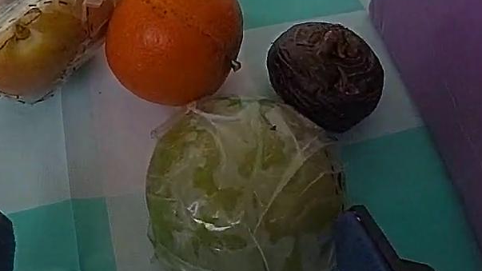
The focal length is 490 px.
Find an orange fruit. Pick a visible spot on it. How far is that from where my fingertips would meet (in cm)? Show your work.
Where the fingertips would meet: pixel (179, 224), depth: about 12.9 cm
Orange fruit: pixel (173, 36), depth: about 13.7 cm
Ahead = object depth - fingertip depth = 13.7 - 12.9 = 0.8 cm
Right of the fingertips: about -0.1 cm
Down from the fingertips: about -5.1 cm
Total distance = sqrt(ahead^2 + right^2 + down^2) = sqrt(0.8^2 + (-0.1)^2 + (-5.1)^2) = 5.2 cm
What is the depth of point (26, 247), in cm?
13.9
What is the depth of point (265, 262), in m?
0.112
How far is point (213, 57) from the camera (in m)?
0.139
